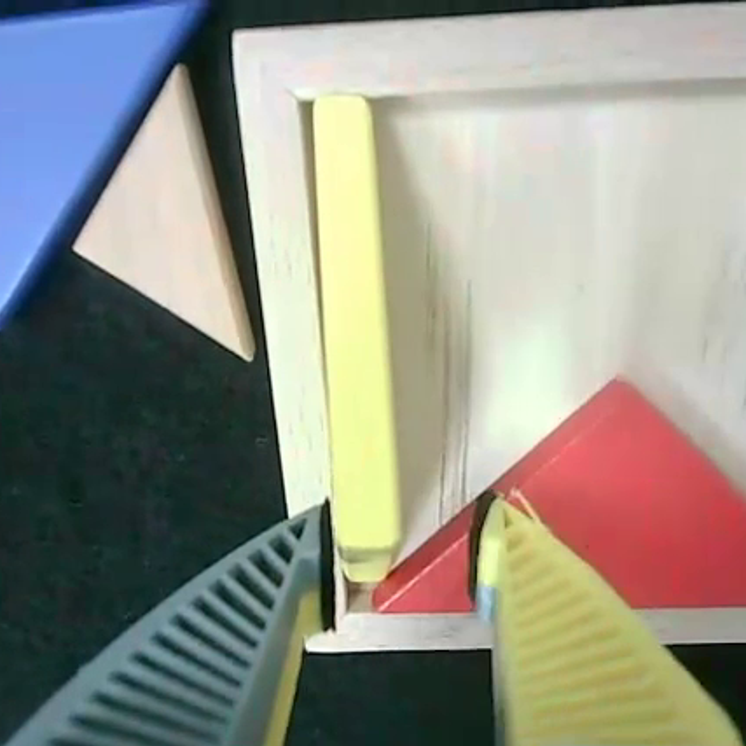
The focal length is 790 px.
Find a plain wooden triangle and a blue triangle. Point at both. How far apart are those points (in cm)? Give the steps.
Plain wooden triangle: pixel (177, 226), depth ~ 12.9 cm
Blue triangle: pixel (44, 124), depth ~ 12.1 cm
Offset in the image plane ~ 2.3 cm
Depth offset = 12.9 - 12.1 = 0.8 cm
Total distance = sqrt(offset in the image plane**2 + depth offset**2) = sqrt(2.3**2 + 0.8**2) = 2.4 cm
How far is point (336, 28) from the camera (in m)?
0.115
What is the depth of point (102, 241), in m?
0.130
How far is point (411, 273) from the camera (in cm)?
13.4
